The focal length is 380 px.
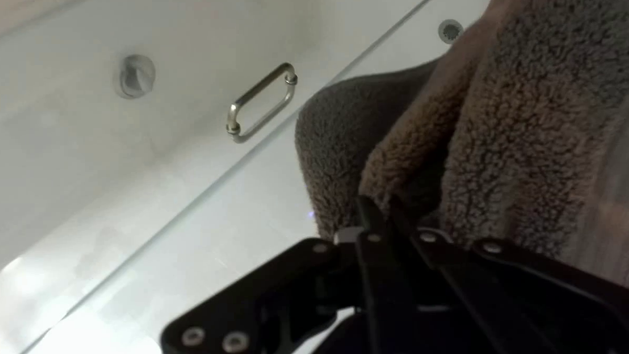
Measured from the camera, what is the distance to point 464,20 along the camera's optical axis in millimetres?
1565

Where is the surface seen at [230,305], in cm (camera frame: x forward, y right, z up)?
(9.4, -2.1, -3.2)

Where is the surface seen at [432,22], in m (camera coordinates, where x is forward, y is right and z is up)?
(1.658, 0.506, 0.665)

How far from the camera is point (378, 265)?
10.5 centimetres

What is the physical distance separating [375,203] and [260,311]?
78 millimetres

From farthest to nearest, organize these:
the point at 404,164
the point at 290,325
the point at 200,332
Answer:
the point at 404,164
the point at 290,325
the point at 200,332

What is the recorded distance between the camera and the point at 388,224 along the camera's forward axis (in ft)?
0.47

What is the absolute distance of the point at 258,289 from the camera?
100mm

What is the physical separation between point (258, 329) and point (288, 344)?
0.02m

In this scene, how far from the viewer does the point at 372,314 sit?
85mm

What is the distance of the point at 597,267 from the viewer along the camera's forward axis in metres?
0.16

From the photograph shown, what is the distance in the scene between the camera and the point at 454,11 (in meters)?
1.57

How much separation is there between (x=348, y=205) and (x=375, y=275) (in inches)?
2.99

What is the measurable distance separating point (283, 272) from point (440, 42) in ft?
5.88

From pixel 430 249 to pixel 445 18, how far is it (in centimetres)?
171.9

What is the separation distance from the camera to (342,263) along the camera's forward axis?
0.401 feet

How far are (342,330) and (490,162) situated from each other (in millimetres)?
93

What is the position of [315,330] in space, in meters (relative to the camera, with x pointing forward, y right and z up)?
(0.118, 0.000, -0.047)

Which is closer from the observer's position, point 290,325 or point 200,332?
point 200,332

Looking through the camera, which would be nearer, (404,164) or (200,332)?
(200,332)

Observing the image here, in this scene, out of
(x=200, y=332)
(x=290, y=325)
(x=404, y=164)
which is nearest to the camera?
(x=200, y=332)

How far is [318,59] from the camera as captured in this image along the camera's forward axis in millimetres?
2088
